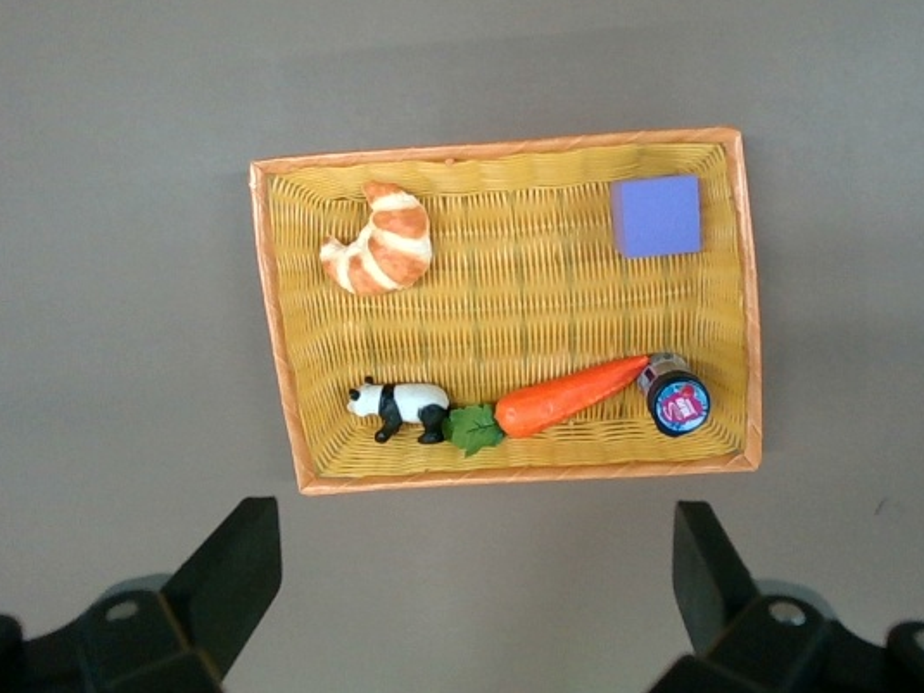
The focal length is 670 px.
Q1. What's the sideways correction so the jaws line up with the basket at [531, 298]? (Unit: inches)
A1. That's 0.8 in right.

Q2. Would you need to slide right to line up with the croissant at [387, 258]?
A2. no

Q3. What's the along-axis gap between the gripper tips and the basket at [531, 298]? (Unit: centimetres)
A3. The basket at [531, 298] is 44.4 cm ahead.

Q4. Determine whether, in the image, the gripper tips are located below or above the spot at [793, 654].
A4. In the image, the gripper tips are above the spot at [793, 654].

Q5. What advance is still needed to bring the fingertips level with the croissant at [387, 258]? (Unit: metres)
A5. 0.397 m in the pointing direction.

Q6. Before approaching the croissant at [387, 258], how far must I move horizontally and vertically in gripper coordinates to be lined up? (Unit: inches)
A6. Go 3.9 in left and 2.0 in up.

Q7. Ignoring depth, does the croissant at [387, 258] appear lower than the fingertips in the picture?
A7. No.

